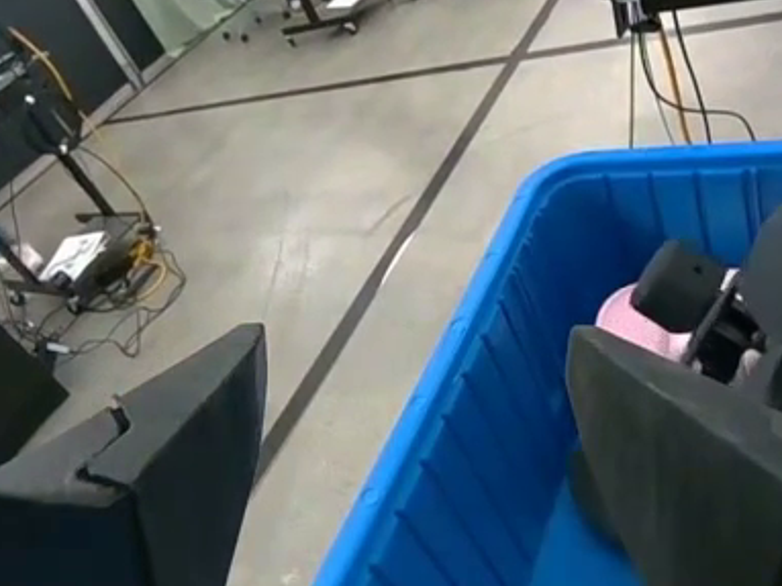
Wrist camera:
**Question:** Measure how far the bin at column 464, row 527 sits above or below the gripper's centerline in the wrist view. Measure in centimeters. Answer in JSON. Positive means down.
**Answer:** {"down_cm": 25.3}

**Question:** How far sideways must you move the gripper to be aligned with the bin? Measure in centimeters. Answer in JSON. Use signs: + is right.
**Answer:** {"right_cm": 5.4}

**Question:** How far is it, along the gripper's heading, from the fingertips to the bin? Measure in centimeters. Answer in JSON.
**Answer:** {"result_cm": 22.6}

